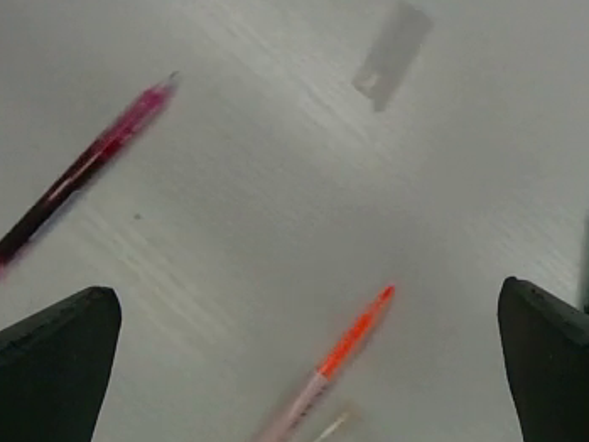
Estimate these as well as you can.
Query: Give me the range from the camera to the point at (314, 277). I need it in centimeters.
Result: It's roughly 27.4cm from the lens.
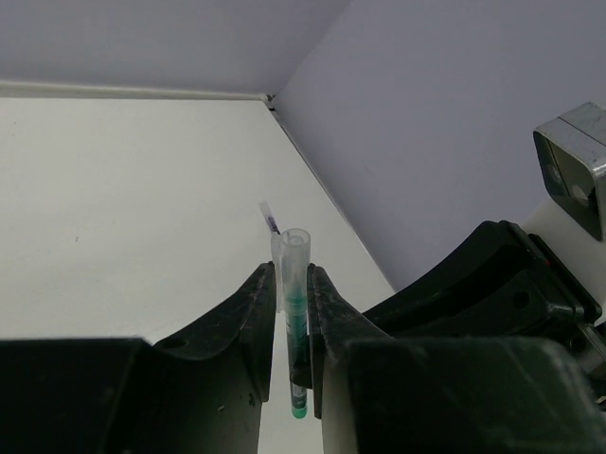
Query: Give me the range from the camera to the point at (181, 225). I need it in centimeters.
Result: It's roughly 47.8cm from the lens.
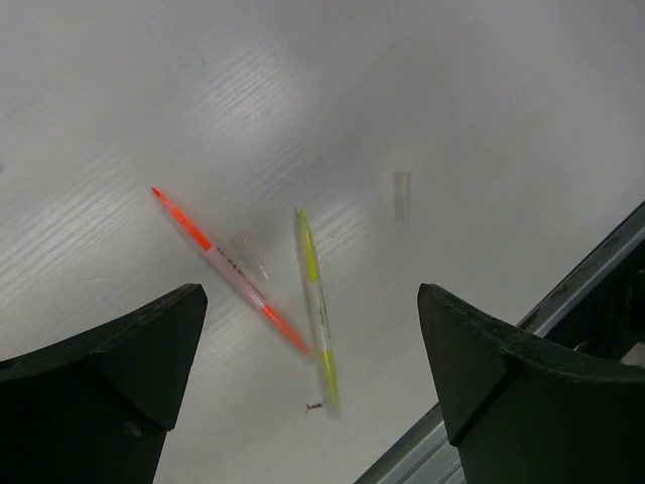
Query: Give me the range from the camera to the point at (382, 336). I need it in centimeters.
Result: It's roughly 27.8cm from the lens.
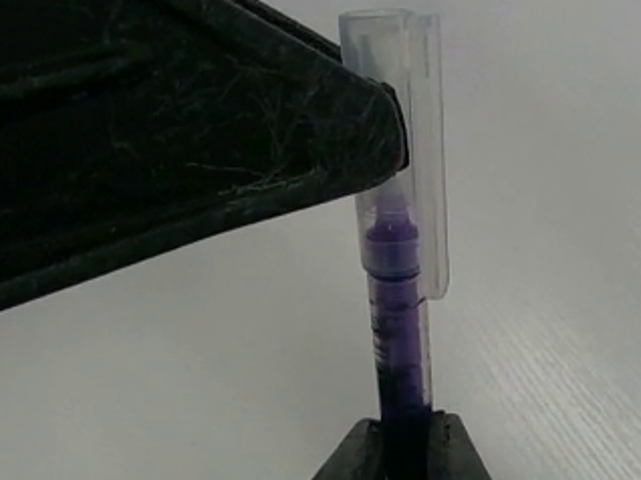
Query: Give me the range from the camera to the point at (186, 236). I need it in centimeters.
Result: It's roughly 11.2cm from the lens.
